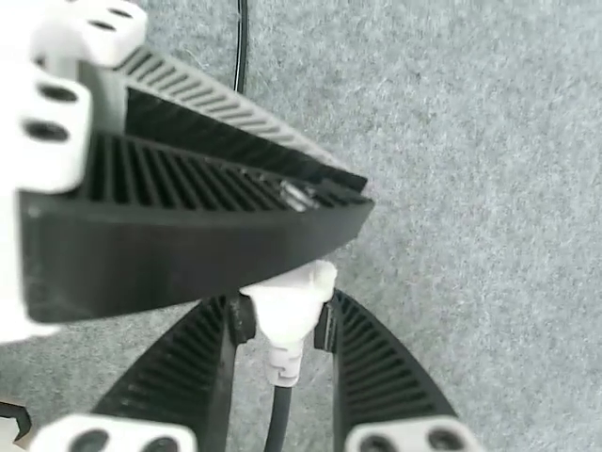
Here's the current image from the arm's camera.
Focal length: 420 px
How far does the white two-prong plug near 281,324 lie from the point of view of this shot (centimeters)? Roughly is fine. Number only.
12

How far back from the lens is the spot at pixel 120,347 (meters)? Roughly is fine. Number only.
0.26

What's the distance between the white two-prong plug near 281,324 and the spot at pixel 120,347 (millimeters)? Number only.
190

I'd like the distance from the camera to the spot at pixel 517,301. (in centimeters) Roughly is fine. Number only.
35

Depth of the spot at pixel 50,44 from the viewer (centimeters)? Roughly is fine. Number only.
7

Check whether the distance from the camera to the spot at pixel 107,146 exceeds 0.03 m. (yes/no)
yes

